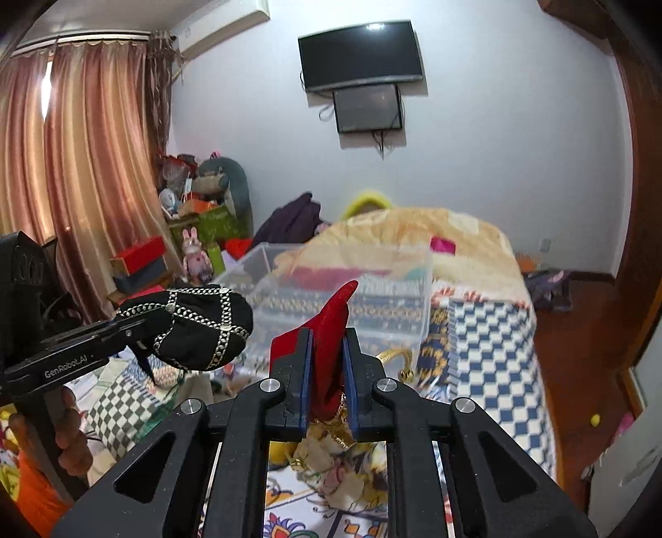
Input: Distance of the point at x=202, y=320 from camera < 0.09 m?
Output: no
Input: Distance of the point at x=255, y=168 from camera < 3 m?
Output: yes
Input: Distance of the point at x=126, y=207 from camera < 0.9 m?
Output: no
